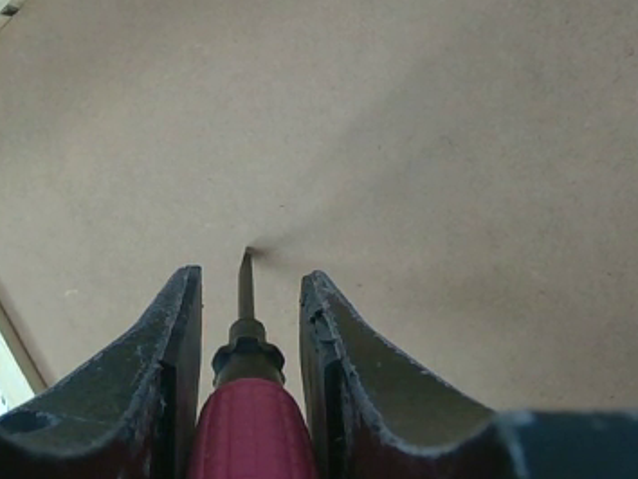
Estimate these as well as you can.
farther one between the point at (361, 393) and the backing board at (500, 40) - The backing board at (500, 40)
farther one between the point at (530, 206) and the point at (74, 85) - The point at (74, 85)
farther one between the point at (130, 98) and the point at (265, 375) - The point at (130, 98)
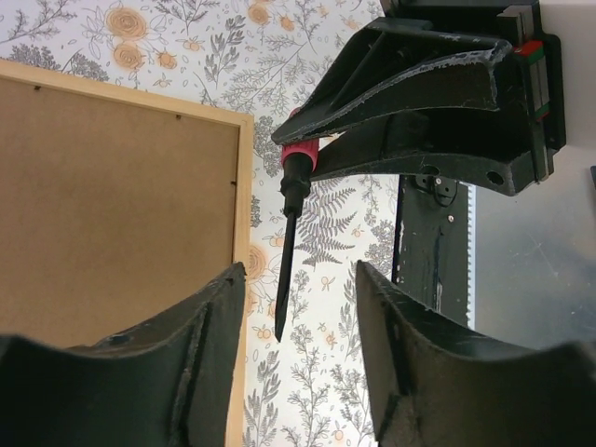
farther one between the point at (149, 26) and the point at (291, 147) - The point at (149, 26)
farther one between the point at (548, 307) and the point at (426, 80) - The point at (548, 307)
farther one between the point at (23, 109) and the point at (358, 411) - The point at (358, 411)
